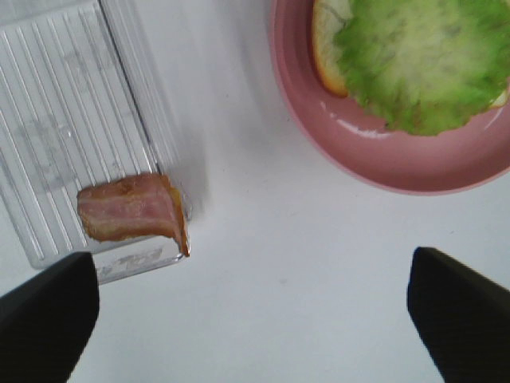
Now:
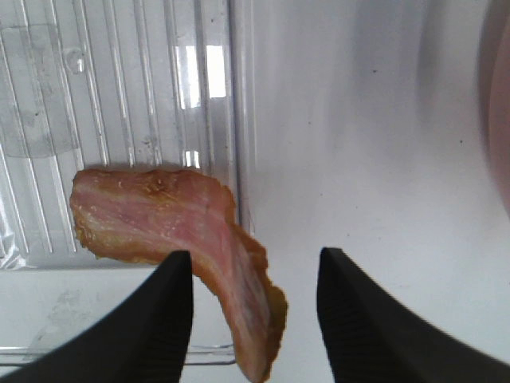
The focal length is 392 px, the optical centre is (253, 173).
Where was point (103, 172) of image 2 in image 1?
[93, 188]
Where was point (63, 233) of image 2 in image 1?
[77, 234]
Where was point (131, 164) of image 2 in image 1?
[108, 180]
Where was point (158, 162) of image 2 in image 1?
[123, 174]
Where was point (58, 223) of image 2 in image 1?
[73, 228]
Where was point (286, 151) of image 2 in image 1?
[194, 150]
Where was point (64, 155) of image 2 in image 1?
[69, 185]
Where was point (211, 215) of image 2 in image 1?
[159, 195]
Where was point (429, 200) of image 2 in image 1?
[282, 158]
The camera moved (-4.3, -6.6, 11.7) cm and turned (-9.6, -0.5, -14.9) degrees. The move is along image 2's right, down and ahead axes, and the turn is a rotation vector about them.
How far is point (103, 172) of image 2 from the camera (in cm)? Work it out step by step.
Same point in image 1: (93, 188)
Lens distortion: small
Without the rotation = (93, 188) rotated by (9.6, 0.5, 14.9) degrees = (104, 81)
Shift in y = 81 - 172 = -91 px
Pixels from centre = 81 - 173 = -92 px
Depth = (focal length × move down - pixels from centre × move ahead) / shift = (392 × (-6.6) - (-92) × 11.7) / (-91) = (-2587.2 - (-1076.4)) / (-91) = -1510.8 / (-91) = 16.6 cm
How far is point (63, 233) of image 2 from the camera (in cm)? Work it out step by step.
Same point in image 1: (77, 234)
Lens distortion: small
Without the rotation = (77, 234) rotated by (9.6, 0.5, 14.9) degrees = (80, 122)
Shift in y = 122 - 233 = -111 px
Pixels from centre = 122 - 173 = -51 px
Depth = (focal length × move down - pixels from centre × move ahead) / shift = (392 × (-6.6) - (-51) × 11.7) / (-111) = (-2587.2 - (-596.7)) / (-111) = -1990.5 / (-111) = 17.9 cm
